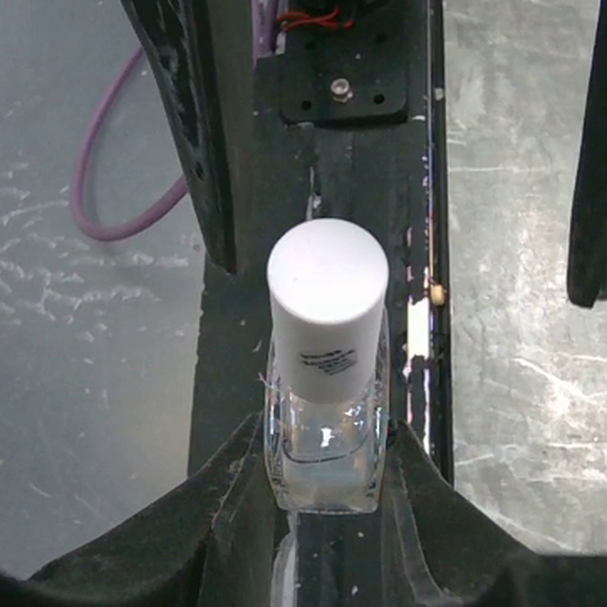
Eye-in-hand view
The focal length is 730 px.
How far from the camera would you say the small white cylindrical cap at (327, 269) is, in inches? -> 3.6in.
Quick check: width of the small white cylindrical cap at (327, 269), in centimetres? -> 1.4cm.
